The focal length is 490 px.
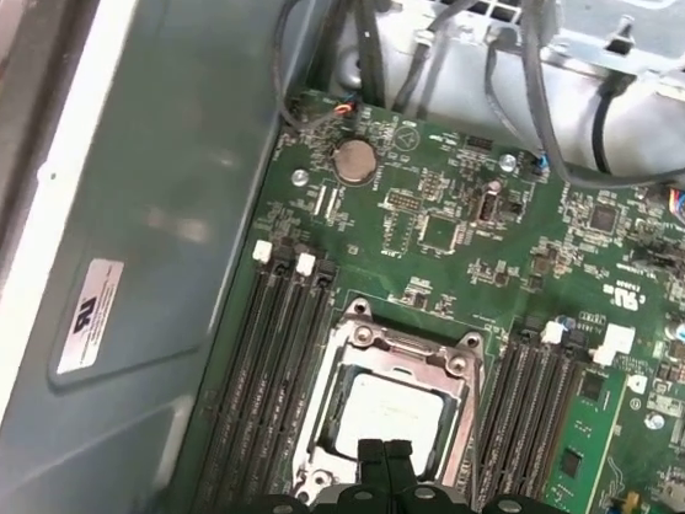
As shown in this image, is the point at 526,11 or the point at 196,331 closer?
the point at 526,11

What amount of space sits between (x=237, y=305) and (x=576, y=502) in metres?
0.172

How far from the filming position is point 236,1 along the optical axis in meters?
0.160

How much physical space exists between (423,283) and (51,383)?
0.523 feet

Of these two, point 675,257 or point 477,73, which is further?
point 477,73

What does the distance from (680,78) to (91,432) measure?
0.991 feet

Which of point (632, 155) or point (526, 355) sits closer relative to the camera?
point (526, 355)

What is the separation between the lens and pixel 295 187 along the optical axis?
24.0 centimetres

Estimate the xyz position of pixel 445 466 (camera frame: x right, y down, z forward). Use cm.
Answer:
(4.8, 9.8, 22.3)

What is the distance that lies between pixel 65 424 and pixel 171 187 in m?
0.074

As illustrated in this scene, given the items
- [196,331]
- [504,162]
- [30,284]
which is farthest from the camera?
[504,162]

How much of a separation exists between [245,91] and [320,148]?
0.188 feet

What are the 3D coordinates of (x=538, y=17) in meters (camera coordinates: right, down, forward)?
(0.068, -0.083, 0.169)

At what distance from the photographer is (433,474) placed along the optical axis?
8.66 inches

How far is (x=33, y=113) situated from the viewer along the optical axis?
91 mm

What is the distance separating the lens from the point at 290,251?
8.80 inches

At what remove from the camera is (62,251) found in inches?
3.62

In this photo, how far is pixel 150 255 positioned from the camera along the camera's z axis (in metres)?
0.152

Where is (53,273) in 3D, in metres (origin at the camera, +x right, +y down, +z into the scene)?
(-0.054, 0.003, 0.092)

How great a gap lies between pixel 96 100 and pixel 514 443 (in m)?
0.215

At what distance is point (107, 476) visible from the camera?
0.171 m

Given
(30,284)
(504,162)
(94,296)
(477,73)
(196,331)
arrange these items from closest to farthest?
1. (30,284)
2. (94,296)
3. (196,331)
4. (504,162)
5. (477,73)

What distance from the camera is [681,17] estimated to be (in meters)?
0.154
